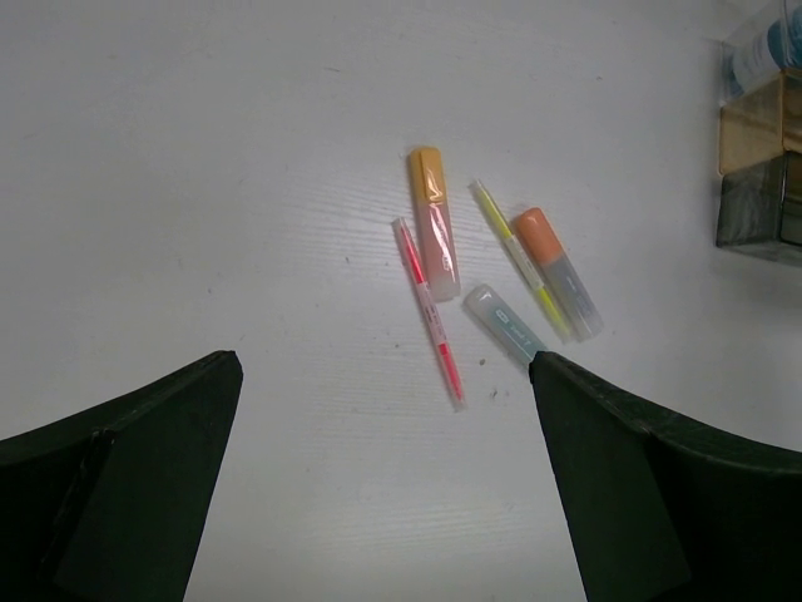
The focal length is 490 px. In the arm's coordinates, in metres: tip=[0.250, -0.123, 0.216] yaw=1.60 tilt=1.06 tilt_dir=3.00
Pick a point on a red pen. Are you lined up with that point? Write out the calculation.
Red pen: at (405, 241)
Going straight down, the gripper lands at: (313, 371)
Error right in the image ≈ 0.066 m
Error up in the image ≈ 0.097 m
Image right, in the arm's axes = (cos(yaw), sin(yaw)) = (cos(1.60), sin(1.60)) = (-0.029, 1.000)
Image up, in the arm's axes = (-sin(yaw), cos(yaw)) = (-1.000, -0.029)
Move = error right * image right + error up * image up = 0.066 * (-0.029, 1.000) + 0.097 * (-1.000, -0.029) = (-0.099, 0.063) m
Target = tip + move = (0.250, -0.123) + (-0.099, 0.063) = (0.151, -0.060) m
Length of the move = sqrt((-0.099)^2 + 0.063^2) = 0.117 m
Lined up (within 0.02 m)? 0.117 >= 0.02, so no
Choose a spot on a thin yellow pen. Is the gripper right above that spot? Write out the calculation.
Thin yellow pen: at (483, 197)
Going straight down, the gripper lands at: (313, 371)
Error right in the image ≈ 0.132 m
Error up in the image ≈ 0.139 m
Image right, in the arm's axes = (cos(yaw), sin(yaw)) = (cos(1.60), sin(1.60)) = (-0.029, 1.000)
Image up, in the arm's axes = (-sin(yaw), cos(yaw)) = (-1.000, -0.029)
Move = error right * image right + error up * image up = 0.132 * (-0.029, 1.000) + 0.139 * (-1.000, -0.029) = (-0.143, 0.128) m
Target = tip + move = (0.250, -0.123) + (-0.143, 0.128) = (0.107, 0.005) m
Length of the move = sqrt((-0.143)^2 + 0.128^2) = 0.192 m
Lined up (within 0.02 m)? 0.192 >= 0.02, so no
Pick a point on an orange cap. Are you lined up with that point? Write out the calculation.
Orange cap: at (535, 232)
Going straight down, the gripper lands at: (313, 371)
Error right in the image ≈ 0.171 m
Error up in the image ≈ 0.109 m
Image right, in the arm's axes = (cos(yaw), sin(yaw)) = (cos(1.60), sin(1.60)) = (-0.029, 1.000)
Image up, in the arm's axes = (-sin(yaw), cos(yaw)) = (-1.000, -0.029)
Move = error right * image right + error up * image up = 0.171 * (-0.029, 1.000) + 0.109 * (-1.000, -0.029) = (-0.114, 0.168) m
Target = tip + move = (0.250, -0.123) + (-0.114, 0.168) = (0.136, 0.045) m
Length of the move = sqrt((-0.114)^2 + 0.168^2) = 0.203 m
Lined up (within 0.02 m)? 0.203 >= 0.02, so no
